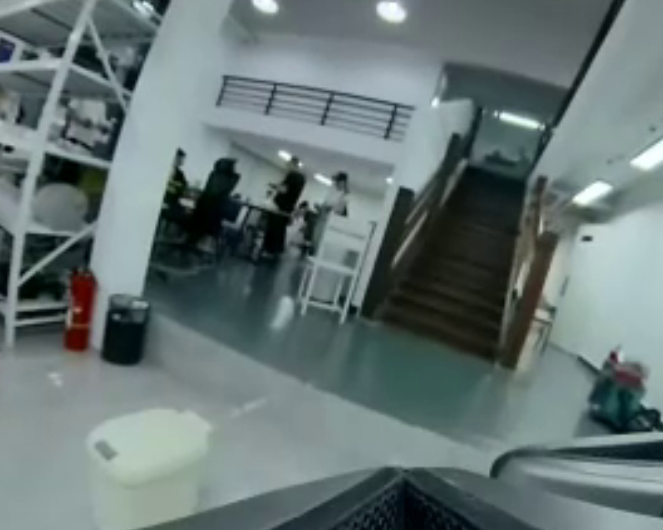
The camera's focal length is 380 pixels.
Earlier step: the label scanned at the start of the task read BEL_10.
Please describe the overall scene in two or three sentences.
This is a tilted, slightly blurry view of a bright indoor space with white walls and a smooth floor. A staircase leads up to an upper level with a dark railing, and a few people are gathered in the background beneath it. Storage shelves stand on the left.
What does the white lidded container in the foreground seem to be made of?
It seems to be made of plastic.
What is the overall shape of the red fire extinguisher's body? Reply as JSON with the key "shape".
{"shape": "cylindrical"}
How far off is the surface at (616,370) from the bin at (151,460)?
Roughly 2.72 m.
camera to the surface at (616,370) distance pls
Roughly 2.10 m.
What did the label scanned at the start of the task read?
The label read BEL_10.
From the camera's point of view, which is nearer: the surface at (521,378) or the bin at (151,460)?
The bin at (151,460).
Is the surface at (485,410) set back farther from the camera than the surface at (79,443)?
Yes.
